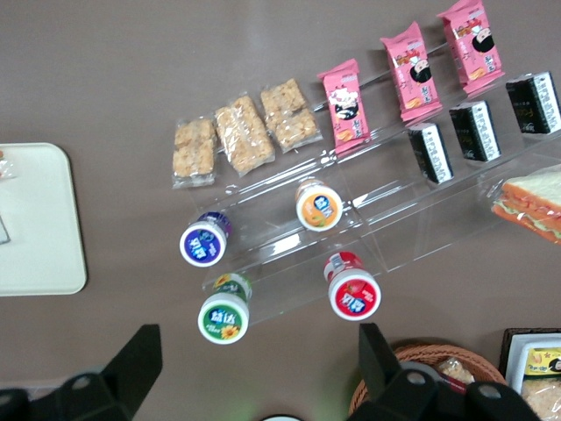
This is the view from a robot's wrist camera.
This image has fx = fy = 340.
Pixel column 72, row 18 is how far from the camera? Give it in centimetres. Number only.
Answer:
51.9
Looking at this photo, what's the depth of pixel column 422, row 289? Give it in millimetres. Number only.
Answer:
612
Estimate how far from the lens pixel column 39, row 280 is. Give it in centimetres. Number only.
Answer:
60.4
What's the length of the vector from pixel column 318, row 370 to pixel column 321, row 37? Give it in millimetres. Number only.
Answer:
591
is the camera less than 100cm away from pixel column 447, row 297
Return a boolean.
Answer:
True
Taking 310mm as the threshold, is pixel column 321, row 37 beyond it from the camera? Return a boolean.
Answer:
True
